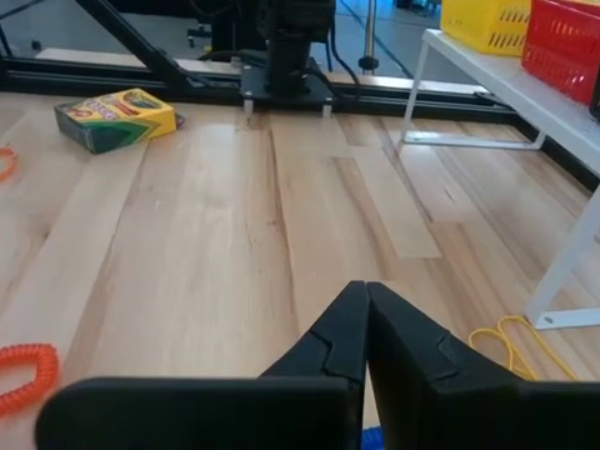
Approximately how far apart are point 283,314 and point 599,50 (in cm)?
29.1

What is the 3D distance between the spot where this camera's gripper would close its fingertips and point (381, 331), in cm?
2.7

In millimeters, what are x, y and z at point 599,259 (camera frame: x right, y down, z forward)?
(289, 33, 365)

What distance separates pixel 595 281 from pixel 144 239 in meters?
0.391

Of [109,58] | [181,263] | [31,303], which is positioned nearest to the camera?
[31,303]

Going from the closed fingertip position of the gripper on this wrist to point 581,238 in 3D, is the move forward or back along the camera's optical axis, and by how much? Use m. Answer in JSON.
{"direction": "forward", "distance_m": 0.134}

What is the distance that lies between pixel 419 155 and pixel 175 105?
0.322m

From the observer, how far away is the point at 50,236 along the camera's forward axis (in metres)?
0.326

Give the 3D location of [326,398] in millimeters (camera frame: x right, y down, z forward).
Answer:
(2, 15, 34)

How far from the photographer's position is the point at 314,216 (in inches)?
14.88

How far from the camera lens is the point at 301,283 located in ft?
1.015

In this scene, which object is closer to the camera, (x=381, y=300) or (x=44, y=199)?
(x=381, y=300)

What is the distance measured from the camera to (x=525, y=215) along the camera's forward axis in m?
0.415

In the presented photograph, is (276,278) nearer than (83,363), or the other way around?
(83,363)

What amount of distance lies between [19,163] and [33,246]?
0.132 metres

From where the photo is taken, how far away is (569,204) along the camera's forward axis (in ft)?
1.456

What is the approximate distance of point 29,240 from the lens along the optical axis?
320mm

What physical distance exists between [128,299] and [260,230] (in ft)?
0.386

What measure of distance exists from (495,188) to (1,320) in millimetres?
467

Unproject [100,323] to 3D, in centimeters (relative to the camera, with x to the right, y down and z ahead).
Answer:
(-12.6, 6.3, 26.7)

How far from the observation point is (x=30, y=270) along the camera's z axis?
29.6cm

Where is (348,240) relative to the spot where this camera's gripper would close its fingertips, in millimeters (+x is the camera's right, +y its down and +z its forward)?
(24, -5, 248)

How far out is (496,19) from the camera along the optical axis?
0.364 metres

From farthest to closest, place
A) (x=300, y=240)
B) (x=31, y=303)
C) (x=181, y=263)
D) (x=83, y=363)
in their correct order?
(x=300, y=240) > (x=181, y=263) > (x=31, y=303) > (x=83, y=363)

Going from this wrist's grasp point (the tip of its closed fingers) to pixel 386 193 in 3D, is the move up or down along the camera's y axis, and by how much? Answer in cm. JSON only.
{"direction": "up", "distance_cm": 5.3}

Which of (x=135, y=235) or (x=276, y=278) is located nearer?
(x=276, y=278)

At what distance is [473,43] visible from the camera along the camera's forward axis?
39.4 centimetres
